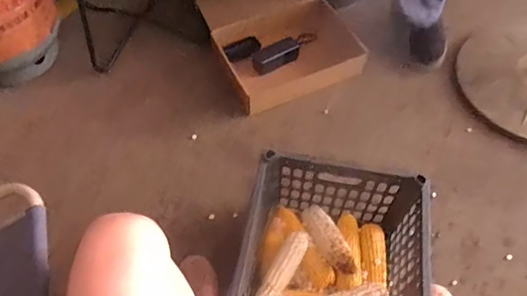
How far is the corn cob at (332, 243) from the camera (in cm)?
85.8
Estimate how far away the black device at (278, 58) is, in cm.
121.4
